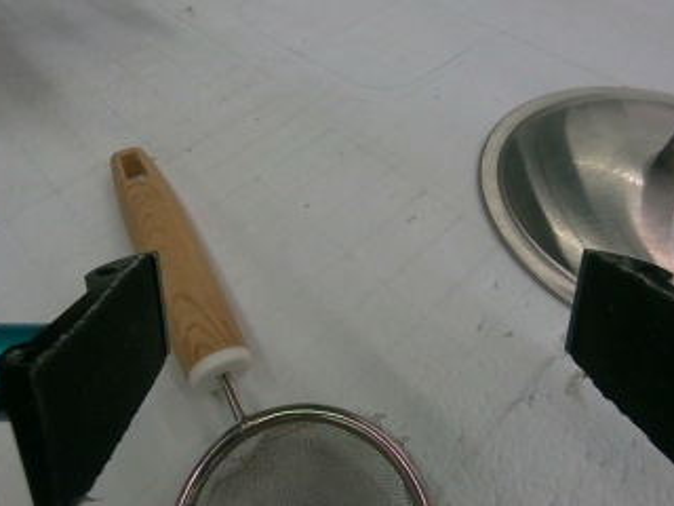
Looking at pixel (100,60) and pixel (95,300), what sits nearer the lens is pixel (95,300).
Between pixel (338,247) and pixel (595,310), the greater distance from the camera belongs to pixel (338,247).
Between pixel (89,416) and pixel (620,237), the nearer to the camera turns out to be pixel (89,416).
Pixel (43,247) appears at a camera distance of 185 millimeters.
The direct distance between pixel (43,247) and pixel (620,237) works out to 230 millimeters.
